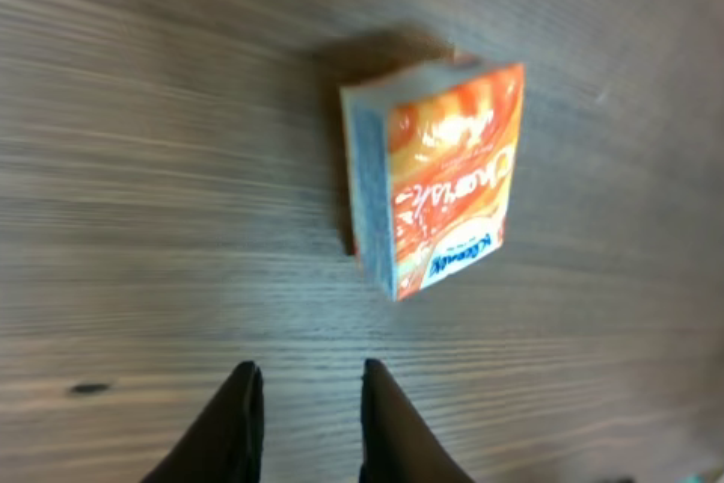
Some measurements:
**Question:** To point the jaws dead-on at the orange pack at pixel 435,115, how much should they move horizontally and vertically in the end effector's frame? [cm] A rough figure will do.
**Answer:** 3 centimetres to the right, 4 centimetres up.

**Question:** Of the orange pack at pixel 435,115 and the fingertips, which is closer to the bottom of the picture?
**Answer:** The fingertips.

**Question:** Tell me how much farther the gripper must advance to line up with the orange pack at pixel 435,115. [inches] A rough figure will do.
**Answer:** Approximately 2 inches.

